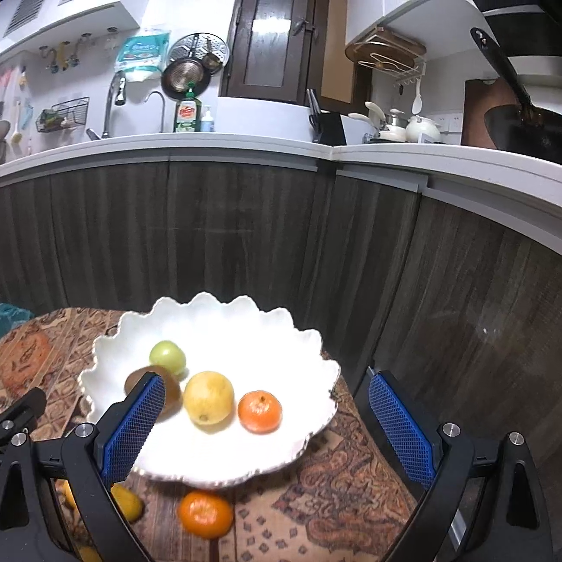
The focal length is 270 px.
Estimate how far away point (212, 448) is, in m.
0.239
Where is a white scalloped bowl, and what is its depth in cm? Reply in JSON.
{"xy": [259, 350], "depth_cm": 36.4}
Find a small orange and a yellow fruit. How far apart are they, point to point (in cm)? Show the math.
Small orange: pixel (259, 408), depth ≈ 25.4 cm
Yellow fruit: pixel (209, 393), depth ≈ 24.6 cm
Difference across the image ≈ 5.2 cm
Depth difference = 25.4 − 24.6 = 0.8 cm
Straight-line distance = √(difference across the image² + depth difference²) = √(5.2² + 0.8²) = 5.3 cm
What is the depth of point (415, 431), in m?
0.066
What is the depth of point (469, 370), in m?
0.243
